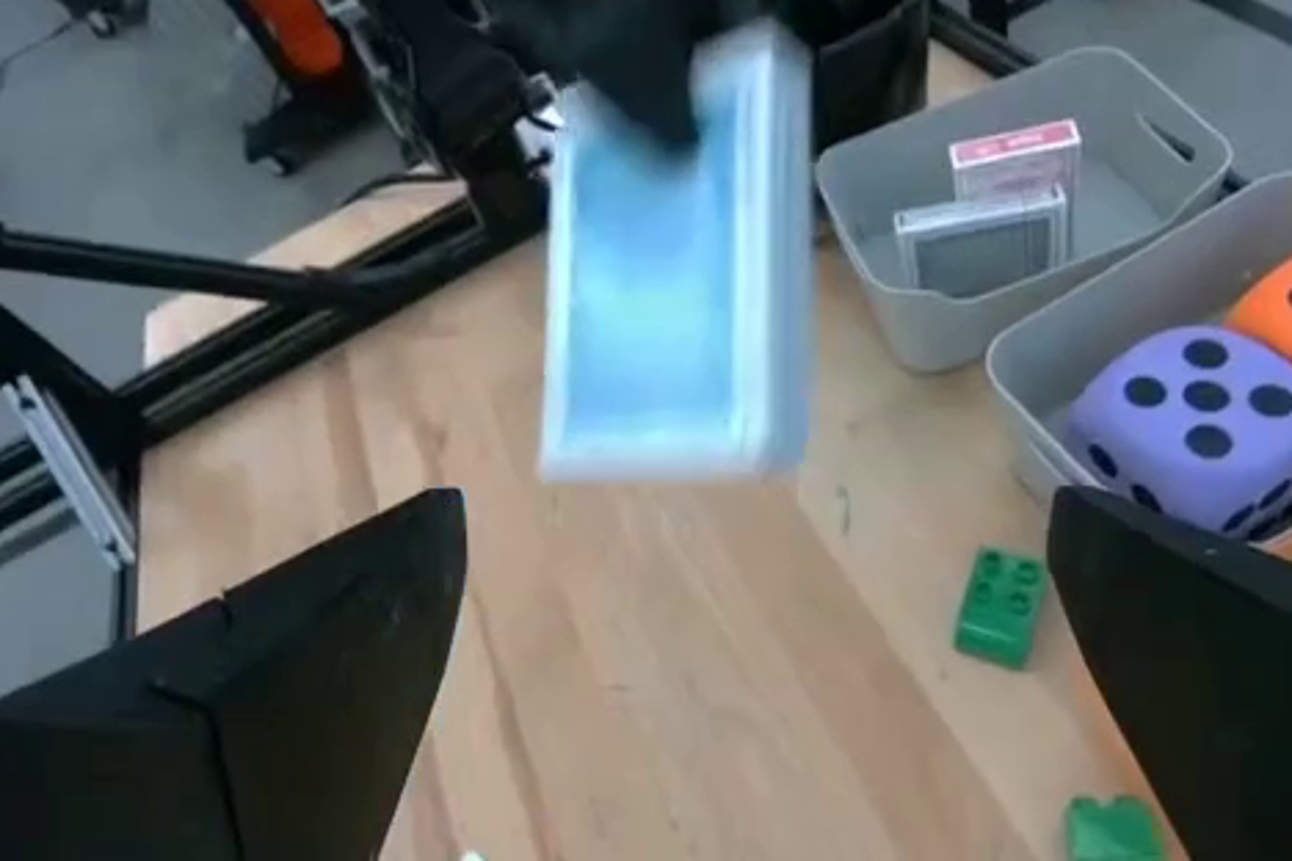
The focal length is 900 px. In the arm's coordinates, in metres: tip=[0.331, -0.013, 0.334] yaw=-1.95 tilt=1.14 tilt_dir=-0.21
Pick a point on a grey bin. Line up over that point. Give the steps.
Grey bin: at (1028, 197)
Where the gripper would land: below the picture
Gap right in the picture: about 0.106 m
Gap up in the picture: about 0.340 m
Picture right, in the arm's axes = (cos(yaw), sin(yaw)) = (cos(-1.95), sin(-1.95)) = (-0.370, -0.929)
Picture up, in the arm's axes = (-sin(yaw), cos(yaw)) = (0.929, -0.370)
Move = gap right * picture right + gap up * picture up = 0.106 * (-0.370, -0.929) + 0.340 * (0.929, -0.370) = (0.277, -0.224) m
Goal = tip + move = (0.331, -0.013) + (0.277, -0.224) = (0.608, -0.237) m
Length of the move = sqrt(0.277^2 + (-0.224)^2) = 0.356 m
Lined up before the move (within 0.02 m)? 0.356 >= 0.02, so no
